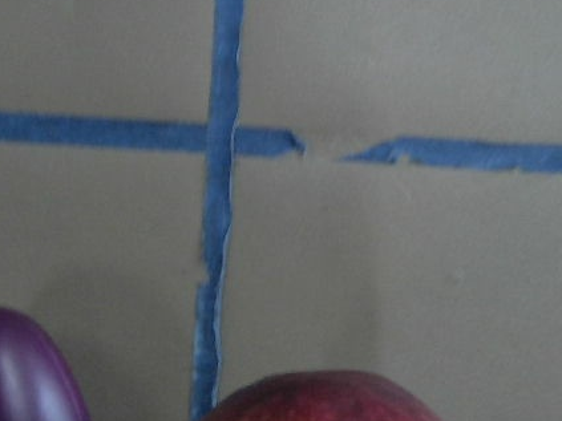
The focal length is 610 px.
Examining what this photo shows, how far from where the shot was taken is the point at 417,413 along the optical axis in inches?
5.99

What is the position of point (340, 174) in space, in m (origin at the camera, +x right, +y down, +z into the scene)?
(0.020, -0.012, 0.206)

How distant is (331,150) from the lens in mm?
206

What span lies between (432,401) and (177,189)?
109mm

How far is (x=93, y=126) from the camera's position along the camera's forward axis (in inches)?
7.90

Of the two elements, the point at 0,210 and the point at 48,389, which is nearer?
the point at 48,389

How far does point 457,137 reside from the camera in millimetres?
210

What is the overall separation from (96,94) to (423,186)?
11.4 centimetres

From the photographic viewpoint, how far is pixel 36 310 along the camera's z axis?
0.644ft

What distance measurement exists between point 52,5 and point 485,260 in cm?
16.9

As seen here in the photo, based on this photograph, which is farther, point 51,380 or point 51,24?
point 51,24

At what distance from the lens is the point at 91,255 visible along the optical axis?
0.20 m

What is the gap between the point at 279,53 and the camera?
0.21 meters

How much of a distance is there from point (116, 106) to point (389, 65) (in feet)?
0.31

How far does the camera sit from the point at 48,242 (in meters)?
0.20

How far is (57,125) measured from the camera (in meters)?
0.20

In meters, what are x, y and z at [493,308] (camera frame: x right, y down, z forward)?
(0.071, 0.033, 0.208)

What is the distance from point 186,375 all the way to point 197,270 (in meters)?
0.03

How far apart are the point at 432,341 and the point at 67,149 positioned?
136mm

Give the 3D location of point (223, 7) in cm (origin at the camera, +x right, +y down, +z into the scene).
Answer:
(-1.9, -6.9, 20.6)

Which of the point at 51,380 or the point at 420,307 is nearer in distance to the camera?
the point at 51,380
